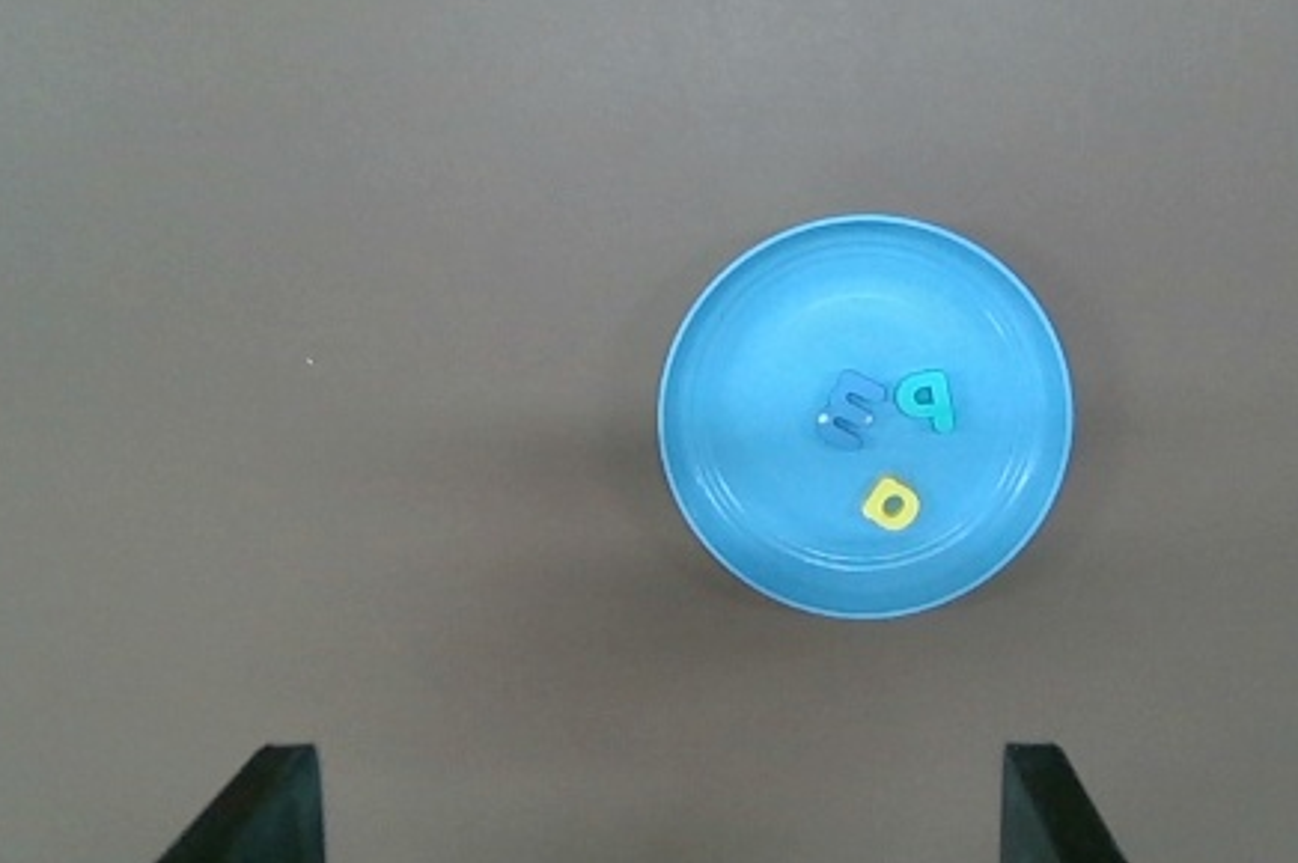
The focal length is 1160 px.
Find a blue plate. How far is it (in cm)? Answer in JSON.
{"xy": [864, 412], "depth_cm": 56.8}
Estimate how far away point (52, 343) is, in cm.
59.0
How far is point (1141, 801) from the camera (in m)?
0.598
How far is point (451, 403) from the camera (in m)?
0.585
